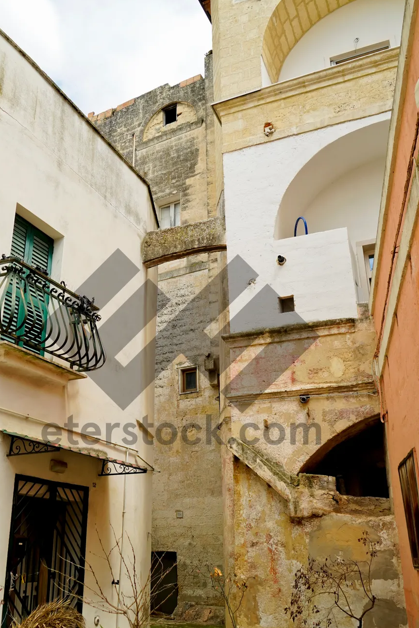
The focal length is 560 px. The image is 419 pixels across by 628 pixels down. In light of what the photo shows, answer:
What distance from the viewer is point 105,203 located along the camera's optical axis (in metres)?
8.78

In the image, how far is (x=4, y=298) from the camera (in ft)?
19.9

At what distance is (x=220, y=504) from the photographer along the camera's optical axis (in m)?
12.4

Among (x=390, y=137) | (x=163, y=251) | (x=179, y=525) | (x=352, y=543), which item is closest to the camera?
(x=390, y=137)

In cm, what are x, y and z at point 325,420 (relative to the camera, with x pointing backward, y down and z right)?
(-762, 143, 155)

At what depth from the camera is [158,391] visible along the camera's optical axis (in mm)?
14018

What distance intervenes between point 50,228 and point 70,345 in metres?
1.56

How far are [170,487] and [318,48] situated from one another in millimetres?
9753

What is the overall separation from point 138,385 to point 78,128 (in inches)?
157

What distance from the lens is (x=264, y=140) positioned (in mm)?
9763

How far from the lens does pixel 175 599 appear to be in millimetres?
12166

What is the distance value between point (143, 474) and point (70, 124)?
17.7ft

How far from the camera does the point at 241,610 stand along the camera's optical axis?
6709mm

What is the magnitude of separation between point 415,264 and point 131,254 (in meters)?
6.12

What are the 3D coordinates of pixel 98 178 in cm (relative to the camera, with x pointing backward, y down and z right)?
(-872, -209, -171)

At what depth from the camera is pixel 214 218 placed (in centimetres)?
981

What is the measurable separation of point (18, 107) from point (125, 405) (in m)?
4.35

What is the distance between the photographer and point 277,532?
688cm

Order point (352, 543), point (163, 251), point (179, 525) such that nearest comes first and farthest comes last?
point (352, 543) < point (163, 251) < point (179, 525)

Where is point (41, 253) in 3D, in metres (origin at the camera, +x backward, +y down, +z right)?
(-7.30, -0.79, -2.20)

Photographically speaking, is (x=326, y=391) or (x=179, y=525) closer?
(x=326, y=391)

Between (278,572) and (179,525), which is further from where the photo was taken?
(179,525)

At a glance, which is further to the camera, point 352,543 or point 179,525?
point 179,525
